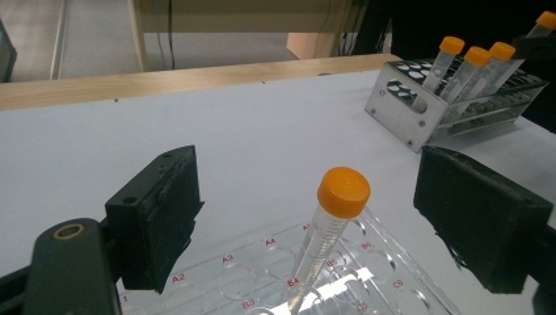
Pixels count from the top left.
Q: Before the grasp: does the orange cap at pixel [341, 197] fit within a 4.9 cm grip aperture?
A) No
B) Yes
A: B
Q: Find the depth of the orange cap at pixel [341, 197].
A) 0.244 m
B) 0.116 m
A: B
